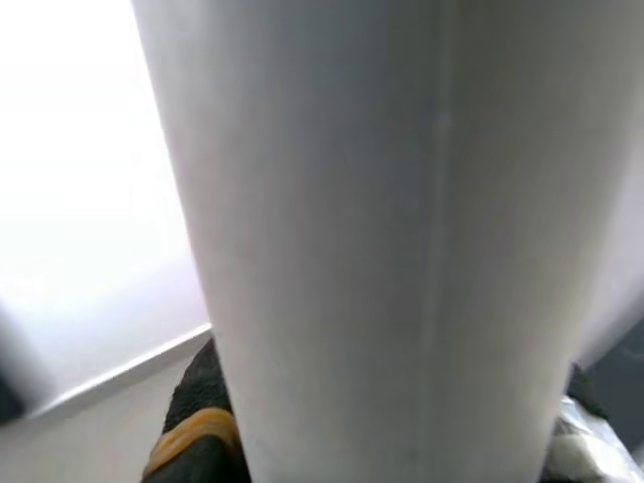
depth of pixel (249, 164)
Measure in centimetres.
4.6
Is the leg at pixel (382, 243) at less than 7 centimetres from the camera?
yes
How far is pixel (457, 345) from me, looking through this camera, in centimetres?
5.1
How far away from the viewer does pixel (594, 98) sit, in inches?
1.7
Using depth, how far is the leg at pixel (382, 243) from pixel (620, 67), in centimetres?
3.2
